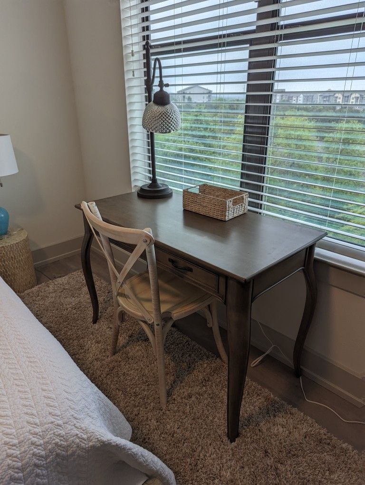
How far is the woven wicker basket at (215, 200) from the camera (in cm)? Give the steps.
Edge pixels: (182, 195), (247, 209)
True span ≈ 31.0 cm
Span in the image = √((247 − 182)² + (209 − 195)²) = 66 px
Focal length ≈ 330 px
Distance from the camera = focal length × true span ÷ span in the image = 330 × 31.0 ÷ 66 = 155.0 cm
